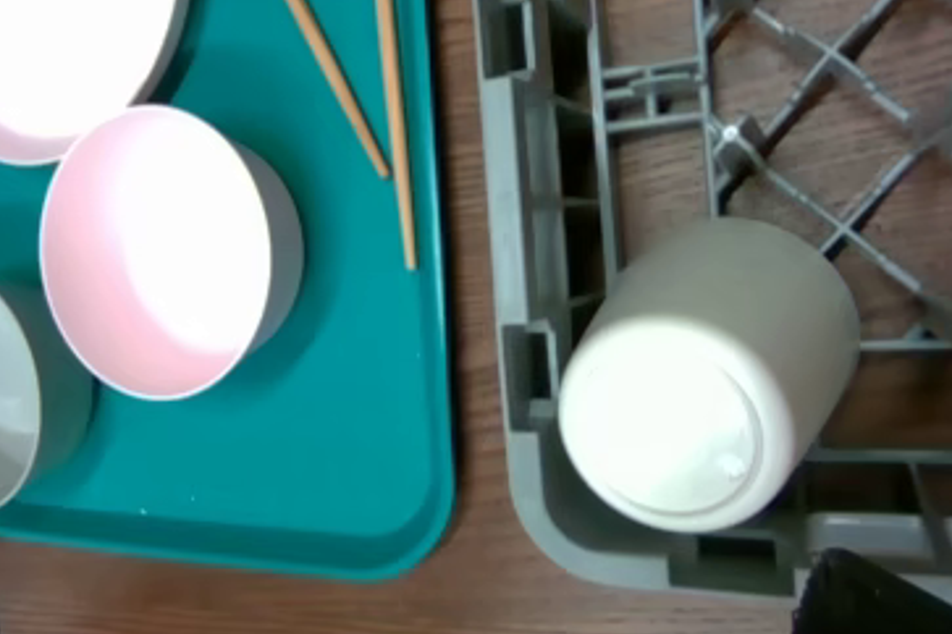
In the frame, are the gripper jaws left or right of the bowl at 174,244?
right
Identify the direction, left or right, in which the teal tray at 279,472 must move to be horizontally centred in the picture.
right
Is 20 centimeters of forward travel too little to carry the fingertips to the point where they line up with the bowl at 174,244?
yes
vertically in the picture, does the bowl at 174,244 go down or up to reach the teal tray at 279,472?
down
